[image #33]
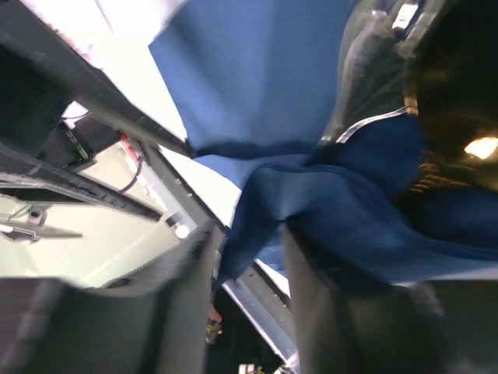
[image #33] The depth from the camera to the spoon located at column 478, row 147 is 0.06 m.
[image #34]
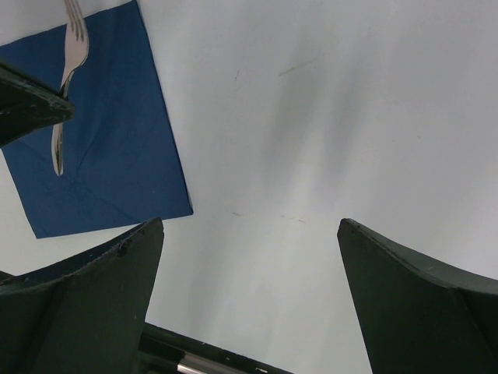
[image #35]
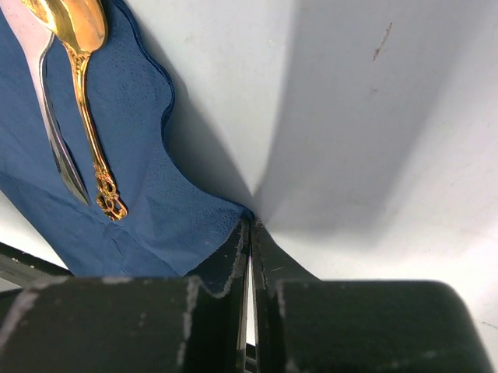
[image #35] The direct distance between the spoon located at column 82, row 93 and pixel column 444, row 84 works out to 0.13 m.
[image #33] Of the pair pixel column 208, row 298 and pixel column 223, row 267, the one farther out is pixel column 223, row 267.
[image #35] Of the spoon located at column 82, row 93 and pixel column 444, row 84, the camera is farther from the spoon located at column 82, row 93.
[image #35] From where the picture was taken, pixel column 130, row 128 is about 0.13 m away.
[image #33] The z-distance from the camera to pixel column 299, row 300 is 0.10 m.
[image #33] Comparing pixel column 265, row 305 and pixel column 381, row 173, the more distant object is pixel column 265, row 305.
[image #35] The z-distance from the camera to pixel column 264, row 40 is 0.09 m.
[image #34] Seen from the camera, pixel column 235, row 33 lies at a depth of 0.26 m.
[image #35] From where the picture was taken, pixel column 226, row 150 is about 0.13 m away.
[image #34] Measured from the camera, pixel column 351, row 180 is 0.27 m away.
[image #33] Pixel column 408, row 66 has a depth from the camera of 0.06 m.
